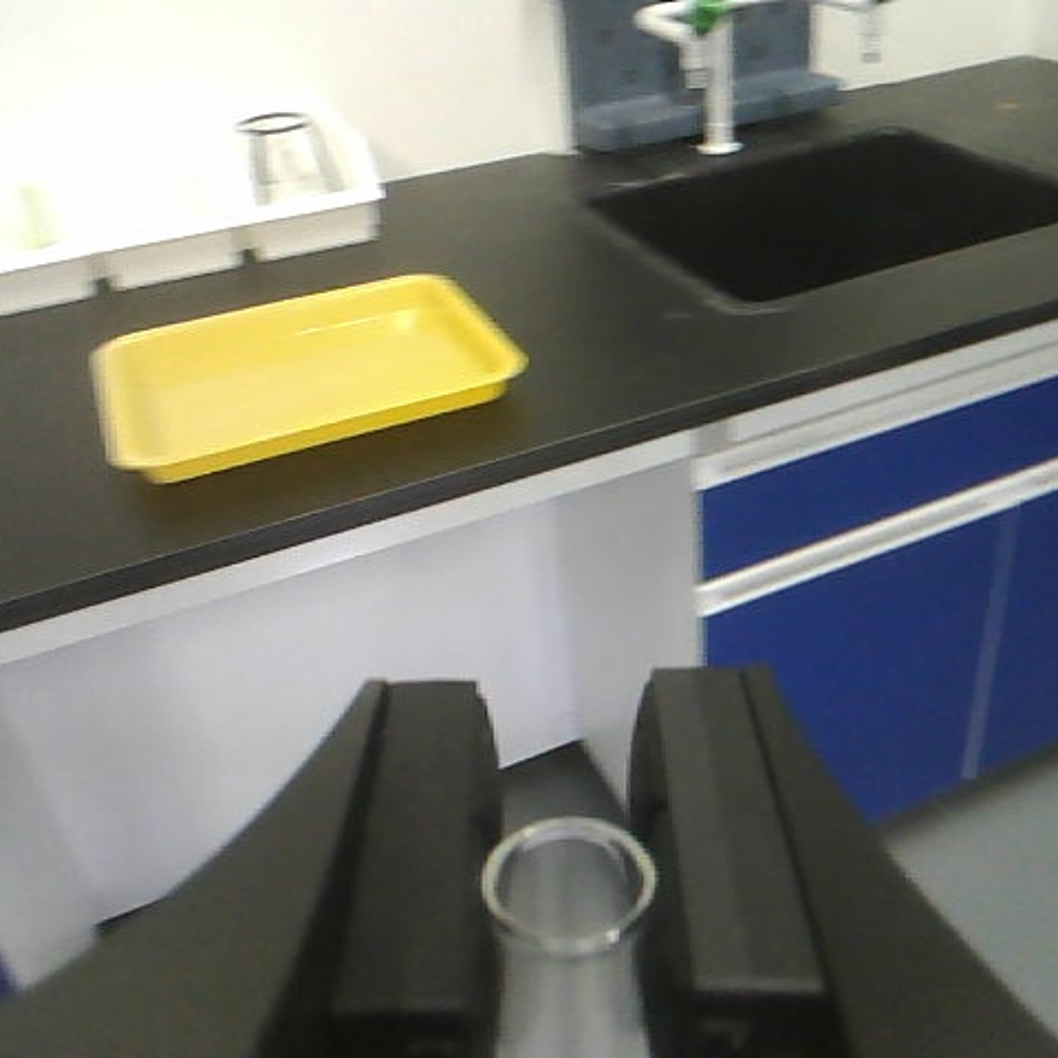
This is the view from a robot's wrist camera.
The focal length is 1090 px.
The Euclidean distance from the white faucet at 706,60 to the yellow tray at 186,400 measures 694 mm.
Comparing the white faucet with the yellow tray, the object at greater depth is the white faucet.
